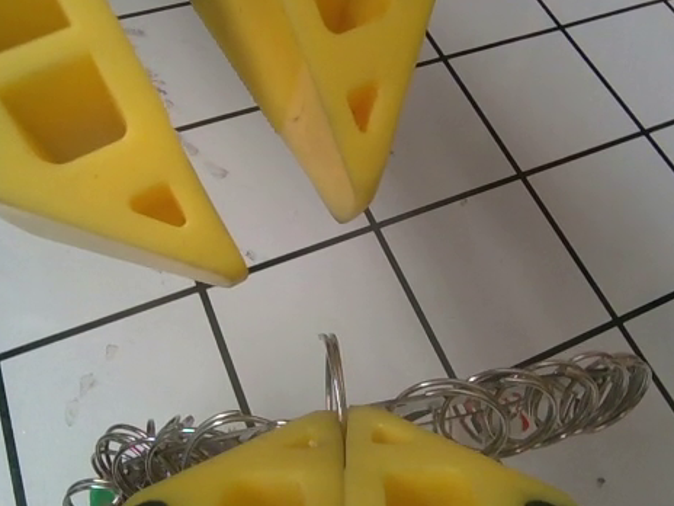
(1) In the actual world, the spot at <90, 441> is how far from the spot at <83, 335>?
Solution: The direct distance between the spot at <90, 441> and the spot at <83, 335> works out to 50 millimetres.
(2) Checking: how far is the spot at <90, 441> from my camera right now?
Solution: In this image, the depth of the spot at <90, 441> is roughly 257 millimetres.
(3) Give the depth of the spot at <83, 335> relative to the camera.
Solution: The camera's distance to the spot at <83, 335> comes out to 276 millimetres.
